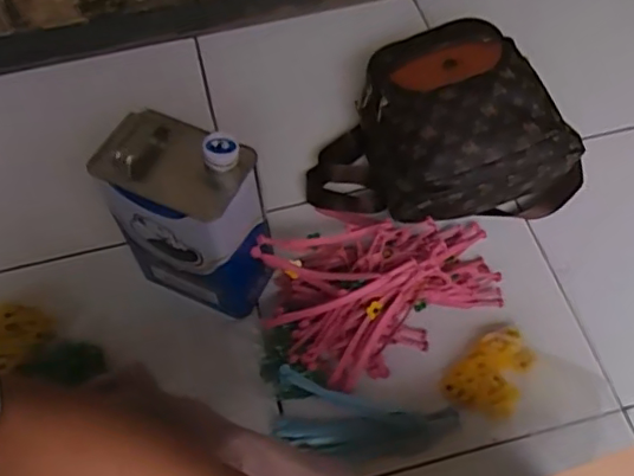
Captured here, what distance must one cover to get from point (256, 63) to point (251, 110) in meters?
0.083

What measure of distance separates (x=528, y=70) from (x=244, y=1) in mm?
498

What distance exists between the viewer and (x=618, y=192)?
0.913m

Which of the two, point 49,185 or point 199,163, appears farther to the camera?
point 49,185

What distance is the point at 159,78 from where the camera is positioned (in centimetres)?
113.7

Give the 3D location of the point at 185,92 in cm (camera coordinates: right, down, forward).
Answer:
(-23.1, -25.4, 115.7)

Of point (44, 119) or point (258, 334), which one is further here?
point (44, 119)

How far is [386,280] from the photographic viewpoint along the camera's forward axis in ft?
2.573

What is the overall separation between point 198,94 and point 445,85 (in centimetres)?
48.6

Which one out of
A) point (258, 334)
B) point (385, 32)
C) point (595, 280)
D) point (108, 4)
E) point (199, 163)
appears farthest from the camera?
point (385, 32)

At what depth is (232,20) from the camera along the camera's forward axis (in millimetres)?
1111

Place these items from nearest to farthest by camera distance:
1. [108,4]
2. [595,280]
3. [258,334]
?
[258,334]
[595,280]
[108,4]

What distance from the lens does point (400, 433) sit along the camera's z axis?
2.530 feet

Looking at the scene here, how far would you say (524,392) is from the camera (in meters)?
0.788

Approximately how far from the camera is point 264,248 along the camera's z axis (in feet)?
2.606

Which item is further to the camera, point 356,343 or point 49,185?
point 49,185

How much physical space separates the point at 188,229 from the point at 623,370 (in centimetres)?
55.1

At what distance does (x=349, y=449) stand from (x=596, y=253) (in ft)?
1.404

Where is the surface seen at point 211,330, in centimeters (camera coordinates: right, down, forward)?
(-13.0, 11.4, 80.8)

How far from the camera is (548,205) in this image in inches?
35.86

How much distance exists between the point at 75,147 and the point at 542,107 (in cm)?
80.0

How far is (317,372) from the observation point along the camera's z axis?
78.8 centimetres

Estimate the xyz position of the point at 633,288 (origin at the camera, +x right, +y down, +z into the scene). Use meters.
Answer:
(0.419, 0.067, 0.874)
